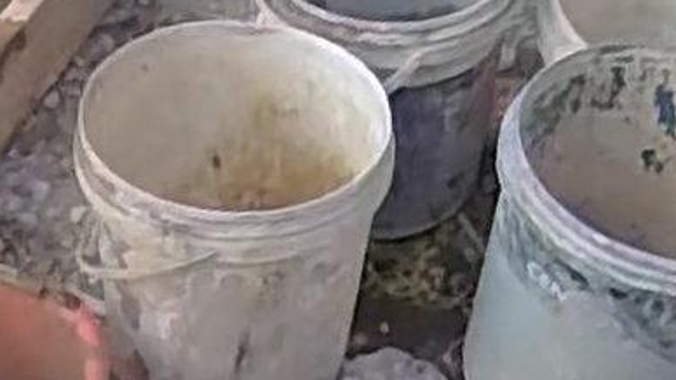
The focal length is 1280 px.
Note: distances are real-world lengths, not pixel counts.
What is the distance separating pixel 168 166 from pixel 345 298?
34.3 cm

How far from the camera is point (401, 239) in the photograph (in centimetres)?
170.3

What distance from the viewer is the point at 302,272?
1277mm

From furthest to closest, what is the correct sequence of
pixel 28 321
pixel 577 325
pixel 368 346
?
pixel 368 346, pixel 28 321, pixel 577 325

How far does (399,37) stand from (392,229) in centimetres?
35.2

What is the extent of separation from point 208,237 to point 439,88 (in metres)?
0.402

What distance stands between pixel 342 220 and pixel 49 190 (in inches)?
27.18

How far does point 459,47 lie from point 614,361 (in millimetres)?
395

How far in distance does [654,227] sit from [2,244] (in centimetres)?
85.7

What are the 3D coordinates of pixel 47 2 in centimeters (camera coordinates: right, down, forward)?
(-44.1, -28.5, 193.2)

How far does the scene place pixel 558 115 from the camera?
1.386 m

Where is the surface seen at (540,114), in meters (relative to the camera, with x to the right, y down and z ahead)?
(0.214, -0.080, 1.360)

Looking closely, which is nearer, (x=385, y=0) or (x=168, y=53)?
(x=168, y=53)

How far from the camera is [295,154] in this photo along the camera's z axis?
150.8 centimetres

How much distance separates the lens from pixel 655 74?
1.400m

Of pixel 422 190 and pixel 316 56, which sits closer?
pixel 316 56

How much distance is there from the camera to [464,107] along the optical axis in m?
1.575

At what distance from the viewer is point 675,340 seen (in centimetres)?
126.0

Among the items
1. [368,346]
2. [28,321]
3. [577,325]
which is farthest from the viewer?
[368,346]

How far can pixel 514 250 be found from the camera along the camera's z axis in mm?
1311

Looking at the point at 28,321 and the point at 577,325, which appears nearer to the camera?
the point at 577,325

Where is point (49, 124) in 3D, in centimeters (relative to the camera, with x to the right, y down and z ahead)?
(-44.6, -10.1, 196.7)

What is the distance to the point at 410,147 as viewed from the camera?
60.82 inches
